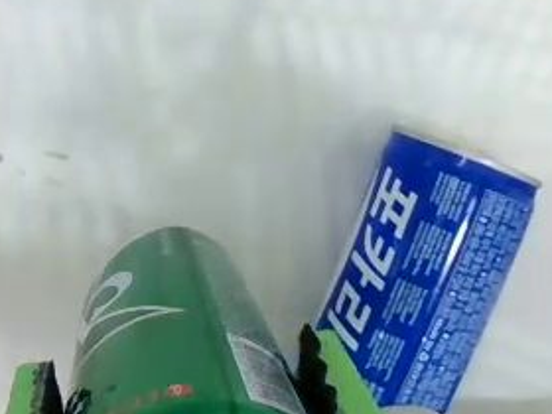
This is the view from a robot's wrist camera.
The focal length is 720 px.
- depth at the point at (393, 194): 8 in
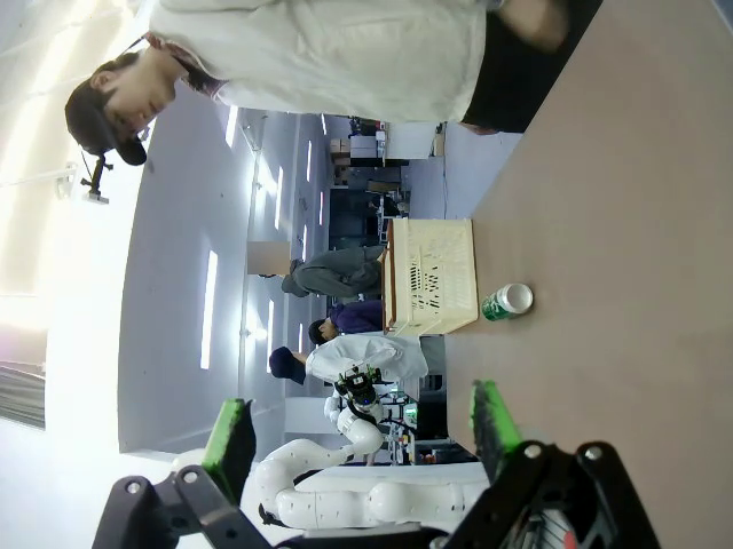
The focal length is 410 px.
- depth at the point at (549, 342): 22 in
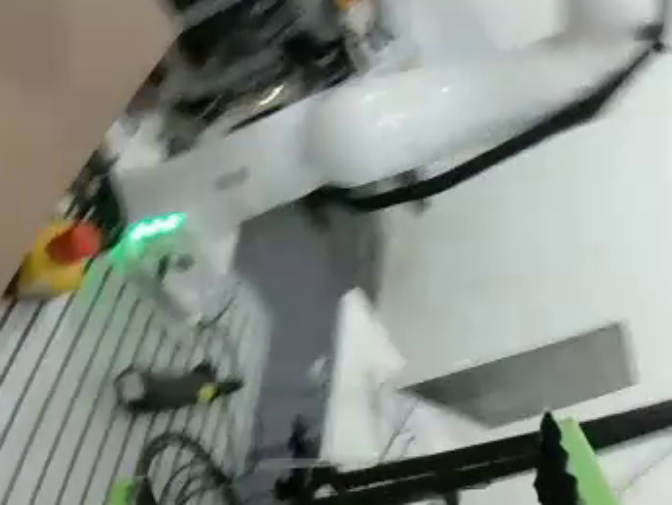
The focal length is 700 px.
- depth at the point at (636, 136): 152 in
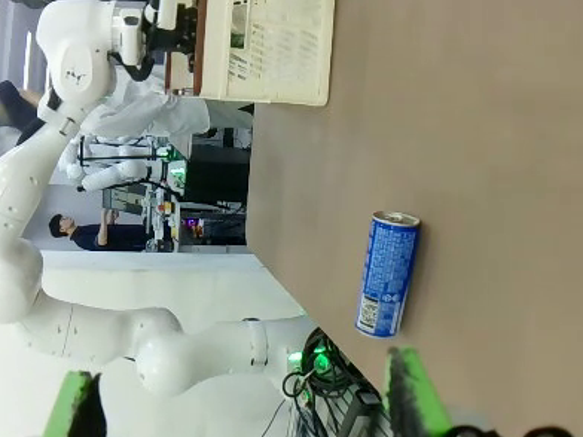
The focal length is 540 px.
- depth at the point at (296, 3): 29 in
